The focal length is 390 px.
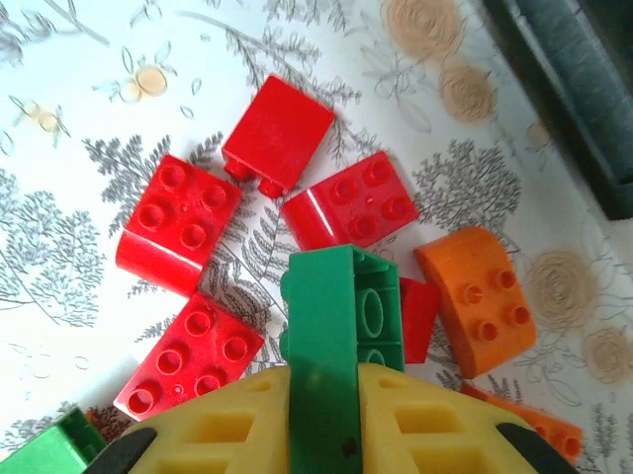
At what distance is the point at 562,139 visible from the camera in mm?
172

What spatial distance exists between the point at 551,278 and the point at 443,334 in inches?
2.47

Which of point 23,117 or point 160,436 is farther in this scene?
point 23,117

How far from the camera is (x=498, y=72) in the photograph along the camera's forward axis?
0.19 metres

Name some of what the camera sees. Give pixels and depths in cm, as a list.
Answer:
- green lego (326, 337): 8.7 cm
- legos (179, 222): 14.0 cm
- green brick (341, 307): 8.7 cm

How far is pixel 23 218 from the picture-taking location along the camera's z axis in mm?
149

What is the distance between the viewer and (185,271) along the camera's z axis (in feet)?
0.46

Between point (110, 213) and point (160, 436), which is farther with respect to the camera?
point (110, 213)

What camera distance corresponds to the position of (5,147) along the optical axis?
0.15 meters

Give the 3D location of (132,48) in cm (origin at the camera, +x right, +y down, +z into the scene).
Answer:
(-7.9, -7.9, 16.1)

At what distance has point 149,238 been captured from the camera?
13.8 cm

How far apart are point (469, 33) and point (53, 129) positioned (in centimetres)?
19.3

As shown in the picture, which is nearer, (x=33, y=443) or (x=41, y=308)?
(x=33, y=443)

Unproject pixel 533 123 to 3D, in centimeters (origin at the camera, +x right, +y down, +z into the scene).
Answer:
(10.7, -5.7, 19.2)

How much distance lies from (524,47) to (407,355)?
0.14 meters

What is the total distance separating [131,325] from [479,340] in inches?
5.52

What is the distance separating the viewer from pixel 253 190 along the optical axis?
0.543 ft

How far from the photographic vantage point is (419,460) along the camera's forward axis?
5.8 cm
